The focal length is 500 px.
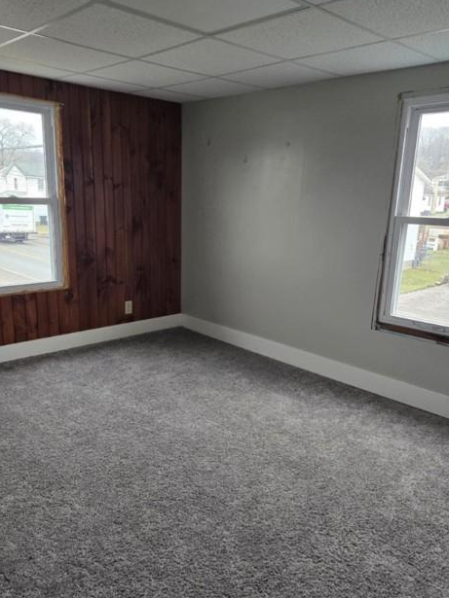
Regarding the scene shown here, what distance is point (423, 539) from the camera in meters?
2.12

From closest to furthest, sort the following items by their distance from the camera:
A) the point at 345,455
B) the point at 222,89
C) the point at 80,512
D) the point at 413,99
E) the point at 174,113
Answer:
the point at 80,512 < the point at 345,455 < the point at 413,99 < the point at 222,89 < the point at 174,113

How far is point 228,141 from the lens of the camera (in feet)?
15.1

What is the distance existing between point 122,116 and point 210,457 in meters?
3.25

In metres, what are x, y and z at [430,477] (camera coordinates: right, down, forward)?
(1.08, 0.94, 2.60)

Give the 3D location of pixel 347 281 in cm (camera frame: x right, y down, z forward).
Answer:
(93, -13, 382)

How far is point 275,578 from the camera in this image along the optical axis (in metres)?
1.86

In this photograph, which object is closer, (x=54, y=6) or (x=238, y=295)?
(x=54, y=6)

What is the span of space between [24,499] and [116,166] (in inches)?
125

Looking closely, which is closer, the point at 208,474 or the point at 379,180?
the point at 208,474

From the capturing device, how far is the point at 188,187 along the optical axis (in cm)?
509

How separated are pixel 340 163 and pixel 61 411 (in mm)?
2664

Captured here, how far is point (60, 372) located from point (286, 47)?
2789mm

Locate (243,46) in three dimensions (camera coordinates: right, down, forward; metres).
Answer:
(0.10, -1.41, 2.84)

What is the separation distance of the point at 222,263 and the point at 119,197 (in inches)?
45.3

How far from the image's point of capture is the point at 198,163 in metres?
4.93

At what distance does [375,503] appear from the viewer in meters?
2.37

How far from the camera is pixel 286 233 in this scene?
4.21 m

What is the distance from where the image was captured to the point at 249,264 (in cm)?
458

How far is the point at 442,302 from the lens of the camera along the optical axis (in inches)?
133

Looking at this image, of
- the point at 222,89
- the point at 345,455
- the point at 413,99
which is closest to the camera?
the point at 345,455

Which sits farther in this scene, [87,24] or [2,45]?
[2,45]

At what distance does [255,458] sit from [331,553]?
2.57ft
